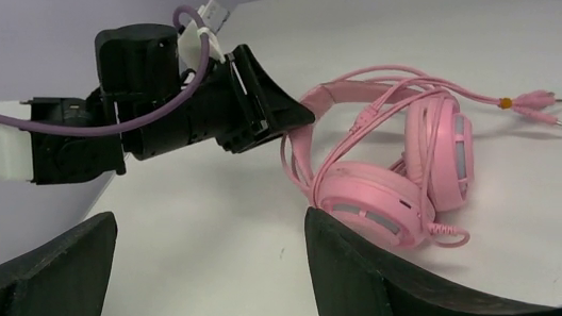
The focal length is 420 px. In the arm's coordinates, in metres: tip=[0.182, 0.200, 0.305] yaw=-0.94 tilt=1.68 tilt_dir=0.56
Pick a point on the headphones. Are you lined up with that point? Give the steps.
Headphones: at (382, 198)
Where the gripper would land if lowered straight down: below the picture
Gap right in the picture ≈ 0.036 m
Gap up in the picture ≈ 0.138 m
Picture right, in the arm's axes = (cos(yaw), sin(yaw)) = (cos(-0.94), sin(-0.94)) = (0.590, -0.808)
Picture up, in the arm's axes = (-sin(yaw), cos(yaw)) = (0.808, 0.590)
Move = gap right × picture right + gap up × picture up = 0.036 × (0.590, -0.808) + 0.138 × (0.808, 0.590) = (0.133, 0.052) m
Target = tip + move = (0.182, 0.200) + (0.133, 0.052) = (0.315, 0.252) m
Length of the move = √(0.133² + 0.052²) = 0.143 m
Lined up (within 0.02 m)? 0.143 ≥ 0.02, so no
